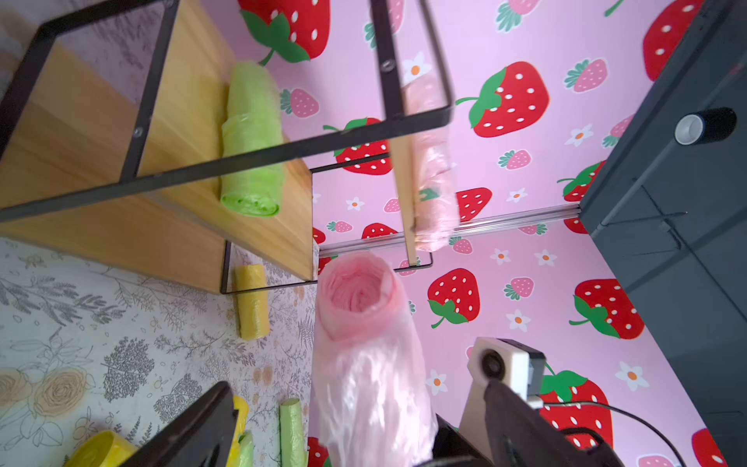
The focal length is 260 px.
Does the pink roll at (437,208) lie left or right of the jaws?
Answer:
right
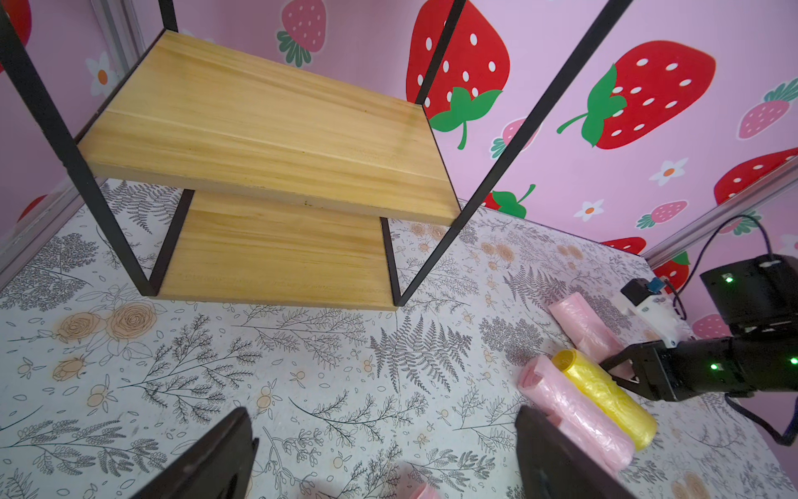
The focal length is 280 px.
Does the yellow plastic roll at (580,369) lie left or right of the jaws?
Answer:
right
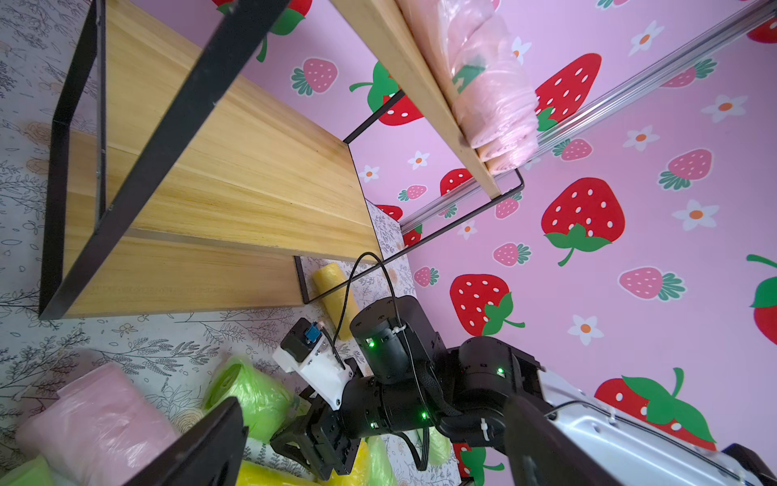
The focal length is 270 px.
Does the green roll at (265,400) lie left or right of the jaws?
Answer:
left
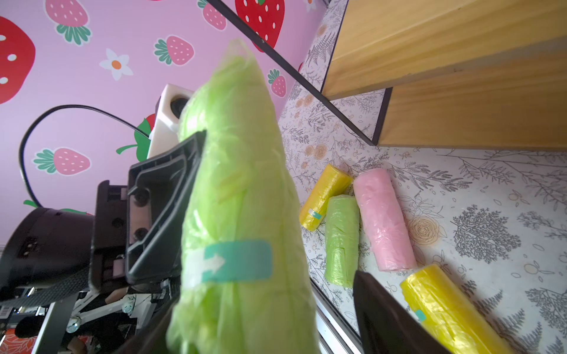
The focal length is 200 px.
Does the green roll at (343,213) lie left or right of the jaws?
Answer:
right
